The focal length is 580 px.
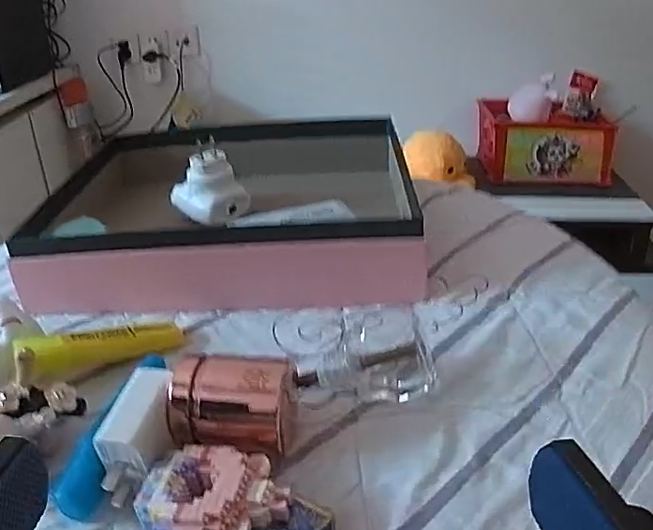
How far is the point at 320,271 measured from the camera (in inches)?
14.00

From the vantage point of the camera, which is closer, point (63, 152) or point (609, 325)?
point (609, 325)

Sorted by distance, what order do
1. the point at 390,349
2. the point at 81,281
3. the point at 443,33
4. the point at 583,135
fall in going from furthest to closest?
the point at 443,33
the point at 583,135
the point at 81,281
the point at 390,349

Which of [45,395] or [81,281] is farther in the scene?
[81,281]

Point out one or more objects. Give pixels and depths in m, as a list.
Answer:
- pink block model [213,495]: 0.209 m

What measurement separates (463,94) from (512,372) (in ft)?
4.27

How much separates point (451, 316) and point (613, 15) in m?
1.40

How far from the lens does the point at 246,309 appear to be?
0.37 metres

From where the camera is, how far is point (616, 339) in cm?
31.4

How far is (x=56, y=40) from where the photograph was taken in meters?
1.43

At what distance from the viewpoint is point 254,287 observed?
362 millimetres

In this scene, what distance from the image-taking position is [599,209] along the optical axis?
1.23m

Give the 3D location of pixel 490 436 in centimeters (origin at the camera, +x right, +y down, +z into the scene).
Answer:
(7.9, 8.1, 25.9)

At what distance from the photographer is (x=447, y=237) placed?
0.44 metres

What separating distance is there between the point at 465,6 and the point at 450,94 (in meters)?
0.24

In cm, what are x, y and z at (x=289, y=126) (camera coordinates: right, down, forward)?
(-3.5, -13.4, 54.7)

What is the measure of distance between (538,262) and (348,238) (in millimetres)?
149

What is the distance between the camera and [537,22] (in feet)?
4.45
